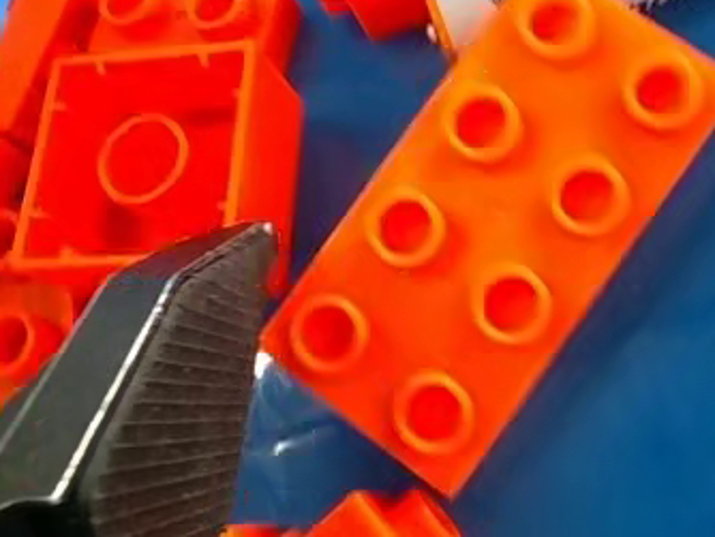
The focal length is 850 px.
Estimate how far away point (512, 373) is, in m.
0.10
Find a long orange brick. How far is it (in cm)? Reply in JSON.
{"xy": [504, 225], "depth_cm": 10.5}
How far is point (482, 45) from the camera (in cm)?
10.7
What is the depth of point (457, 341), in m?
0.10
